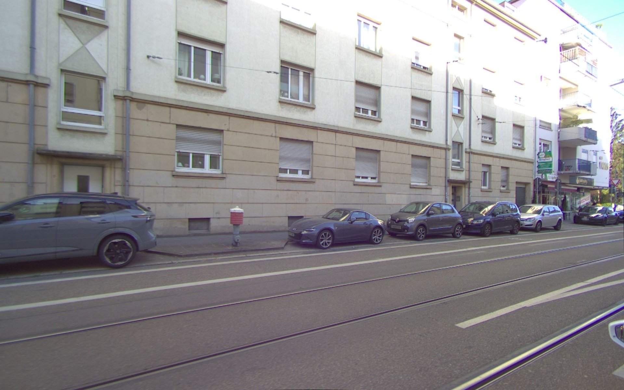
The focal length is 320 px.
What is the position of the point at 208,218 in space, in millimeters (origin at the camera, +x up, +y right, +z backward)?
(-785, -4006, -12089)

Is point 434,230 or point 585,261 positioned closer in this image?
point 585,261

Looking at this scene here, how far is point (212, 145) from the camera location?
12.3m

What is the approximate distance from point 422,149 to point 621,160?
67.7m

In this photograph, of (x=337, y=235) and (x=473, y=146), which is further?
(x=473, y=146)

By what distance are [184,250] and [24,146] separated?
5647mm

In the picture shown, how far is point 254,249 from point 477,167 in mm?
18444

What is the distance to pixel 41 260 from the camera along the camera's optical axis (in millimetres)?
7243

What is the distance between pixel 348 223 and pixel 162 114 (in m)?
7.43

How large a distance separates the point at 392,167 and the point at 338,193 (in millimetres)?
3930

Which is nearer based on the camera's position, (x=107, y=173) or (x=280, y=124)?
(x=107, y=173)

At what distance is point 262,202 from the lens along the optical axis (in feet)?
43.5

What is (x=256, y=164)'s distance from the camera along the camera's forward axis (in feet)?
43.1

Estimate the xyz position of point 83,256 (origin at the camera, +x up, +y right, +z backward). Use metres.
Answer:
(-1.39, -5.62, -7.79)

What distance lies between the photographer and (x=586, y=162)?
94.8 feet

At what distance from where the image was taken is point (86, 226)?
6903mm

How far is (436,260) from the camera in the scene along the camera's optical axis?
25.9ft

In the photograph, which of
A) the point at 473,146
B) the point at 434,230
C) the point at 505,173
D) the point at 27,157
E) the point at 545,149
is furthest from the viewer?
the point at 545,149

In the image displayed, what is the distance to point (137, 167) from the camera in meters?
10.8

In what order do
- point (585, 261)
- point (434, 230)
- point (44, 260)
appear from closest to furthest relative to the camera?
point (44, 260), point (585, 261), point (434, 230)

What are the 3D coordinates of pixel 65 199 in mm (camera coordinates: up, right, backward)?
(-44, -5265, -6764)

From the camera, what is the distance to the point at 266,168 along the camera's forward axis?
44.0 ft

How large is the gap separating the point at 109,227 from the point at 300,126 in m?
8.97
